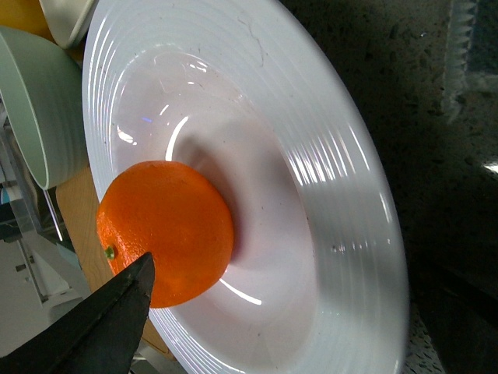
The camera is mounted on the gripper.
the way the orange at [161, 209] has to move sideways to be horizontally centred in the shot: right.
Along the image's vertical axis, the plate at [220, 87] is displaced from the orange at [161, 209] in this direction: up.
